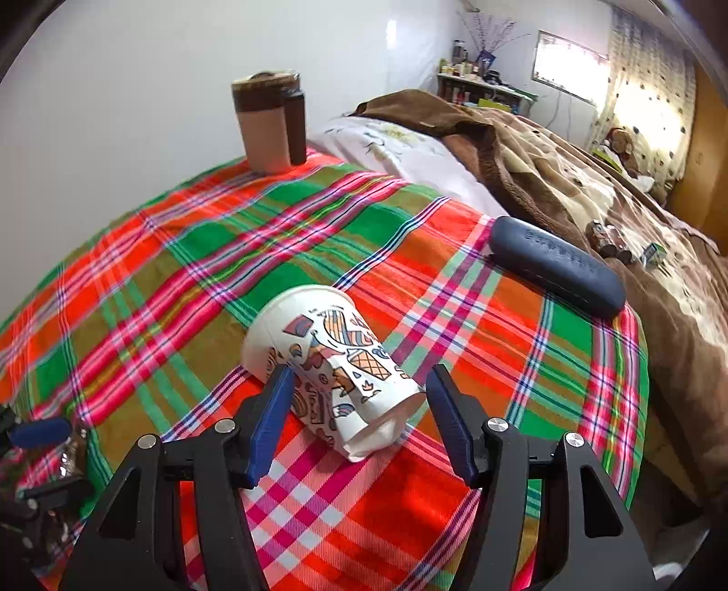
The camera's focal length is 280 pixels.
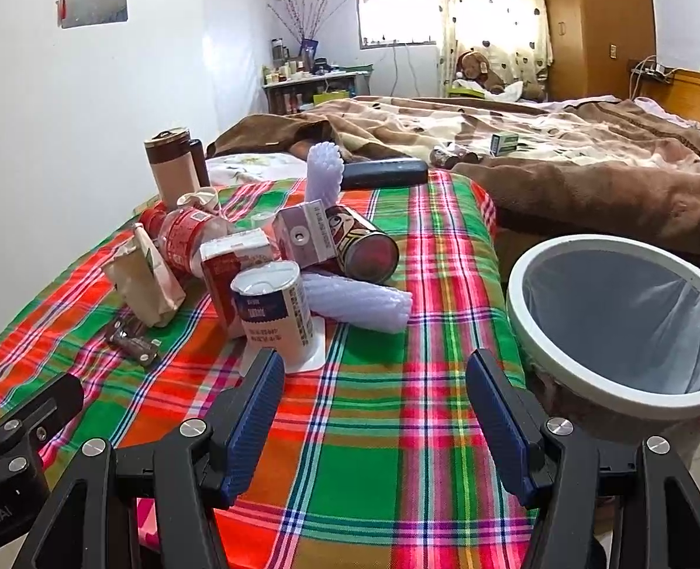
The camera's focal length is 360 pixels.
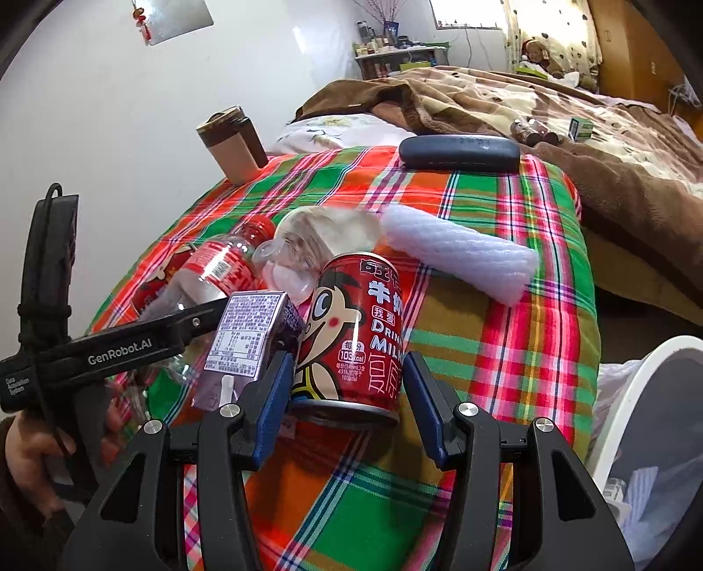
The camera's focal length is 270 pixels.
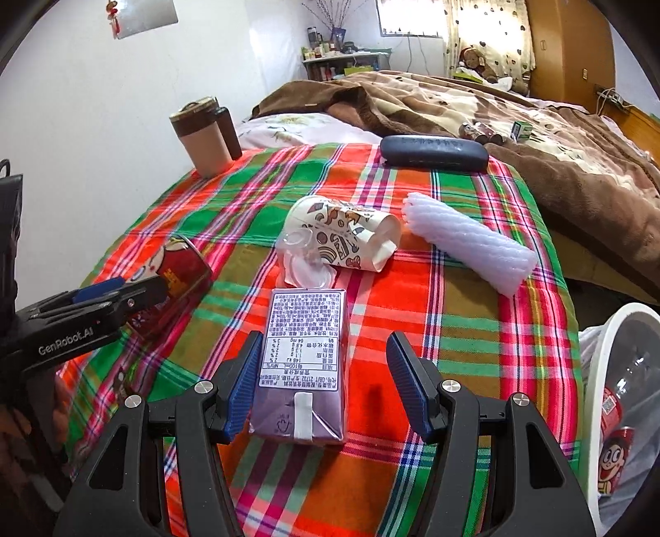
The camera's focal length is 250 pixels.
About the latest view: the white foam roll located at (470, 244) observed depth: 6.0 in
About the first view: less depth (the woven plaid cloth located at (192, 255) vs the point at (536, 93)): the woven plaid cloth located at (192, 255)
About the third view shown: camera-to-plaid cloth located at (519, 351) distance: 4.9 in
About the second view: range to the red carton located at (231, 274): 9.6 in
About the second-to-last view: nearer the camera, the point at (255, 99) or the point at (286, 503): the point at (286, 503)
